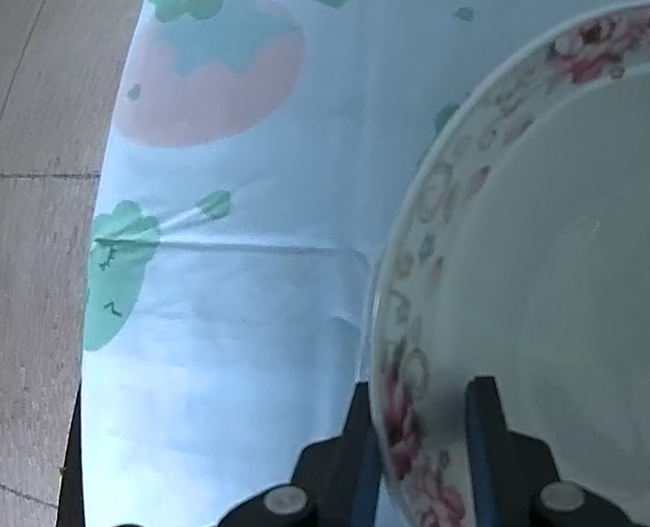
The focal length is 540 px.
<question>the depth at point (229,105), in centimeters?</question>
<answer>20.6</answer>
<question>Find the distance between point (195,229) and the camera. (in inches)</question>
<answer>7.8</answer>
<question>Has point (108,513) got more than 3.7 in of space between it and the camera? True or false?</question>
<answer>True</answer>
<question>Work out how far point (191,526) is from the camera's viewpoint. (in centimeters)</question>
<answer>17.9</answer>
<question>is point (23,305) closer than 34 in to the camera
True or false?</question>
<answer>False</answer>
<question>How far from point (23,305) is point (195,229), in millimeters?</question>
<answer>1179</answer>
